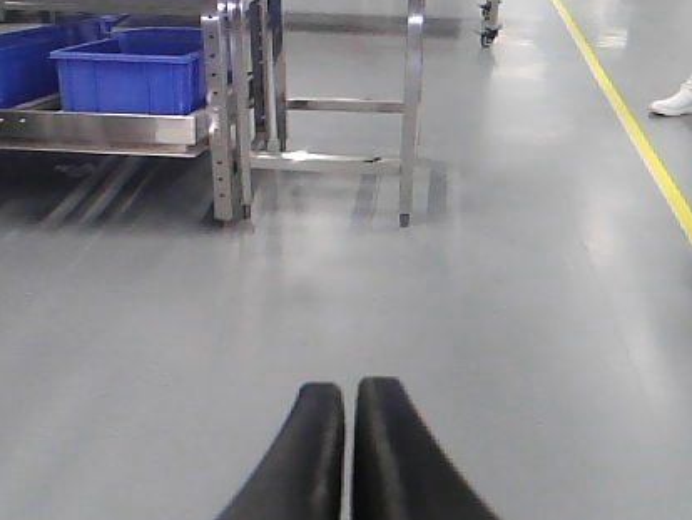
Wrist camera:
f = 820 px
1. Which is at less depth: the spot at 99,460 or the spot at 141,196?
spot at 99,460
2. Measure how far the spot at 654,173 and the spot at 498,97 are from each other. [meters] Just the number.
0.91
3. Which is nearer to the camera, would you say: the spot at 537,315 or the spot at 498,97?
spot at 537,315
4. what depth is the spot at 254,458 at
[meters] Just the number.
1.49
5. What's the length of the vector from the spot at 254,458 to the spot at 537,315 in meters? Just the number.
0.79
